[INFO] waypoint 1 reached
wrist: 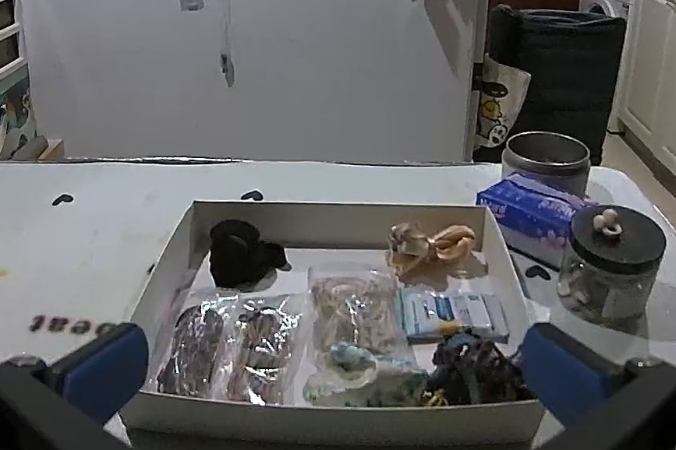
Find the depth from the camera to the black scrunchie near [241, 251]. Around 22.3 inches
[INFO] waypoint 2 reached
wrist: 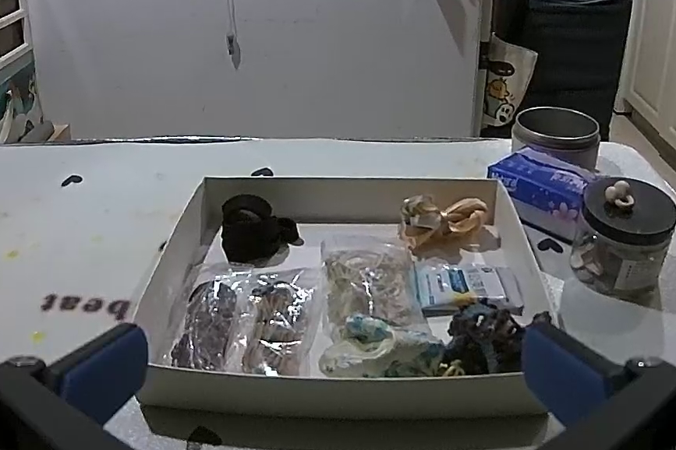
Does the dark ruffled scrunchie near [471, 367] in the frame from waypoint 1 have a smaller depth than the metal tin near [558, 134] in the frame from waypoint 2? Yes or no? Yes
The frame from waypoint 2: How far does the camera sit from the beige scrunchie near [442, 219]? Around 23.2 inches
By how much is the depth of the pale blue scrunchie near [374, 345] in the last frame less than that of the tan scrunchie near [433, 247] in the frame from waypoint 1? 6.7 inches
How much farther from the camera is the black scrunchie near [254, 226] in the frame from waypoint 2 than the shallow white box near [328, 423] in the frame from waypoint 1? 7.5 inches
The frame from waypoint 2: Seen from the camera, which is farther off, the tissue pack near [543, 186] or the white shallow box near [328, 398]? The tissue pack
